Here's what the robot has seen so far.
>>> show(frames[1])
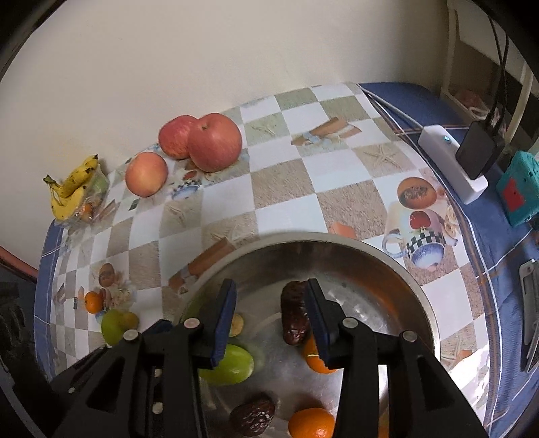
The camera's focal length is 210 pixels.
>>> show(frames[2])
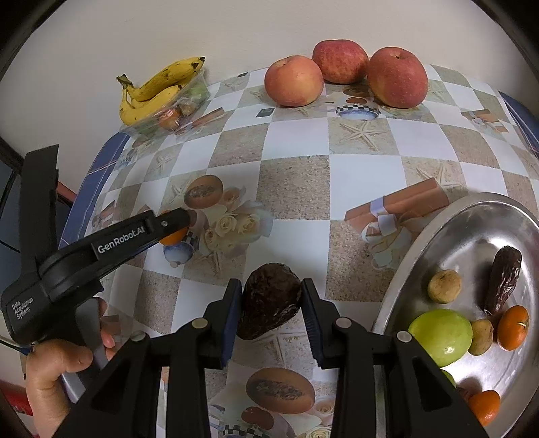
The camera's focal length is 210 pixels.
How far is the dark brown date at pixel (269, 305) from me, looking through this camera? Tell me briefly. Close to 0.108m.
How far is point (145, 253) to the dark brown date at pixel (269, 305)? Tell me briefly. About 0.187m apart.
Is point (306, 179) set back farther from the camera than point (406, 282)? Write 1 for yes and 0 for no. 1
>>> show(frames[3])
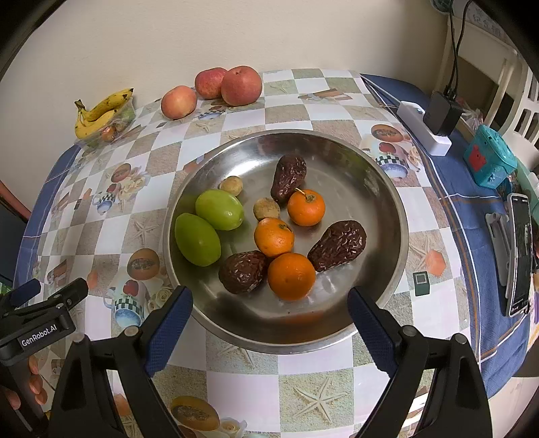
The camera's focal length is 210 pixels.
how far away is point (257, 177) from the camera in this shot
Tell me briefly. Somewhere near 0.246m.
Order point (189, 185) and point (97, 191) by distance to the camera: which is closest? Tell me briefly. Point (189, 185) is the nearer one.
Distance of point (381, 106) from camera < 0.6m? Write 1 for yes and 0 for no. 1
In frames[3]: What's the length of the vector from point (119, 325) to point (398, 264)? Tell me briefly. Somewhere around 0.302m.
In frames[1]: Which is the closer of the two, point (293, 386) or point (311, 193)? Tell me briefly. Looks like point (293, 386).
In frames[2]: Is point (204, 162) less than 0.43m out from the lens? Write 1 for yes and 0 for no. 1
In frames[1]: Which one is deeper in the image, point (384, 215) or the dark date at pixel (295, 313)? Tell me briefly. That's point (384, 215).
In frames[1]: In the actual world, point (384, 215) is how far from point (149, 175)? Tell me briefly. They're about 0.317m apart.
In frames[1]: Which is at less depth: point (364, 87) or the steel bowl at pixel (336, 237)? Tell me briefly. The steel bowl at pixel (336, 237), I think.
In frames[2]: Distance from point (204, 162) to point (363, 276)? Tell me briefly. It's about 0.210m.
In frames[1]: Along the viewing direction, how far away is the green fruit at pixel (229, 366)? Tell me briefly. 0.142m.
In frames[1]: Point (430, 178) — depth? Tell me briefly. Estimated at 0.183m.
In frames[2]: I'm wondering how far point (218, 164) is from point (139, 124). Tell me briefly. ~0.219m
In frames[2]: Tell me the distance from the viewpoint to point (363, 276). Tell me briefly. Approximately 0.138m.
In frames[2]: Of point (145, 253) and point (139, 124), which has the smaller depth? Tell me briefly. Point (145, 253), it seems.
